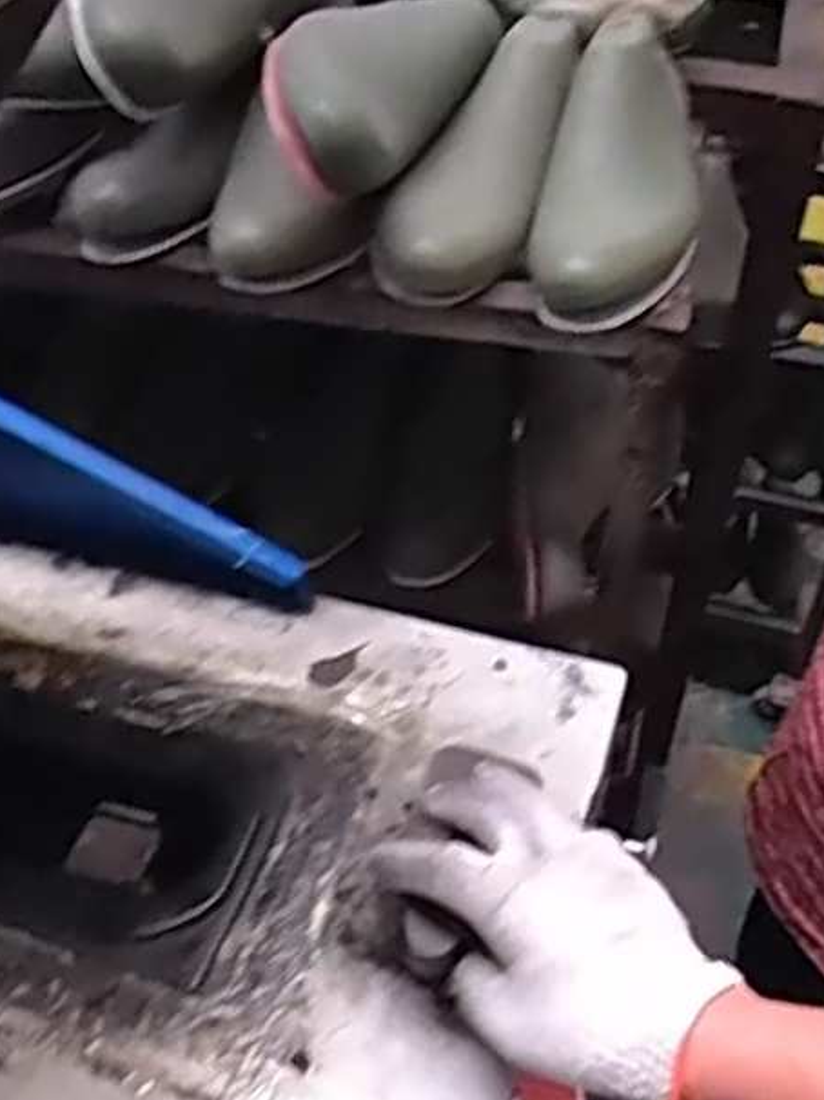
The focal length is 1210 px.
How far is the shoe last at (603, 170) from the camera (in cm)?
72.1
